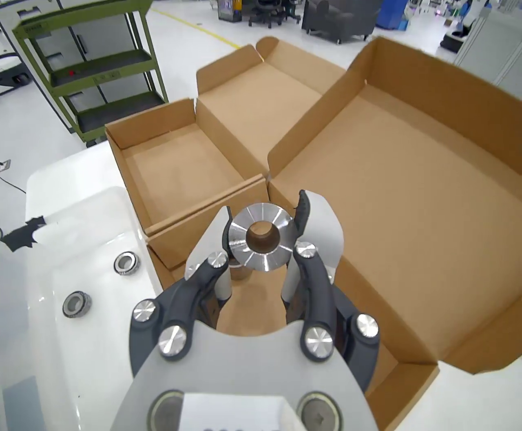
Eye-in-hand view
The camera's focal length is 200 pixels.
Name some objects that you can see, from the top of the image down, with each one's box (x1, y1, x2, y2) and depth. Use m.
green utility cart: [13, 0, 168, 146], 1.037 m
dark gray armchair: [302, 0, 383, 43], 2.350 m
gray metal cabinet: [72, 15, 148, 102], 1.187 m
gray metal cabinet: [37, 28, 83, 70], 1.097 m
brown cardboard box: [197, 37, 345, 176], 0.437 m
brown cardboard box: [268, 38, 522, 430], 0.224 m
brown cardboard box: [106, 99, 267, 268], 0.432 m

